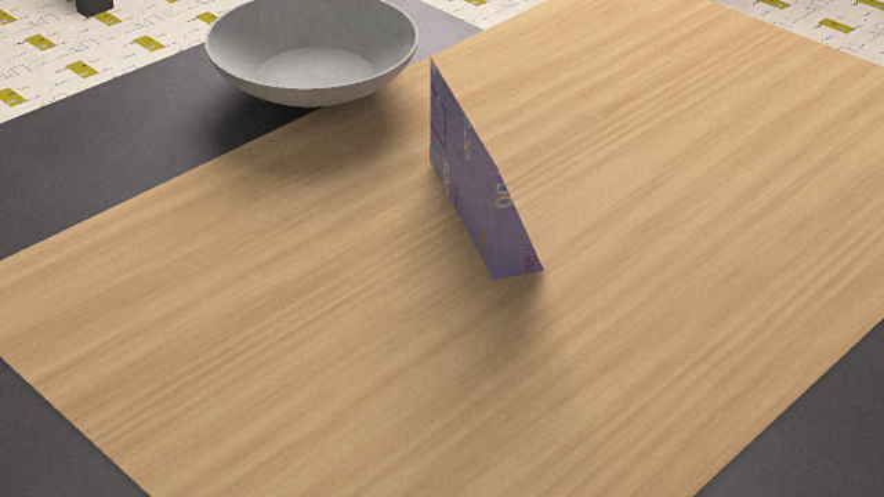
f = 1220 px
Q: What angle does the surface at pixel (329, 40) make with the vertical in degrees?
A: 61
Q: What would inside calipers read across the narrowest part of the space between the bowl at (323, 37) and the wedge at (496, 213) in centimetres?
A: 5.0
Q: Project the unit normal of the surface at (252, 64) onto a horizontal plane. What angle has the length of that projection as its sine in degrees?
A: 29
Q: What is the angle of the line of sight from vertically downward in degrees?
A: 53
